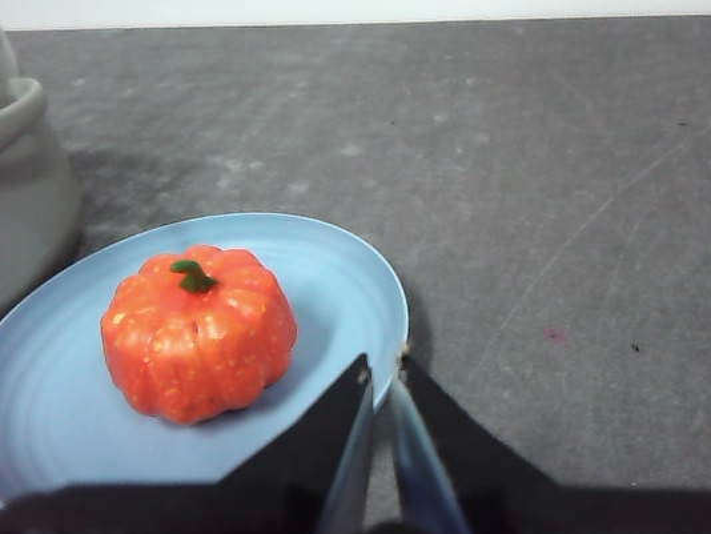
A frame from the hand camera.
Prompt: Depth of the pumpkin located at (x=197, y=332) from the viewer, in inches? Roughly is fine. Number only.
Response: 9

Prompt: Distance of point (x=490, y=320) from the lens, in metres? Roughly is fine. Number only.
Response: 0.30

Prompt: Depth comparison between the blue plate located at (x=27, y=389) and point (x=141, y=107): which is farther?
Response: point (x=141, y=107)

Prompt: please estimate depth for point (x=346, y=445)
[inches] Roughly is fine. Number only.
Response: 3

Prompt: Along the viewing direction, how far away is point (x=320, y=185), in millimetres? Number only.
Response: 428

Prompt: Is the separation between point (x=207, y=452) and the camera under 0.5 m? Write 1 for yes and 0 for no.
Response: 1

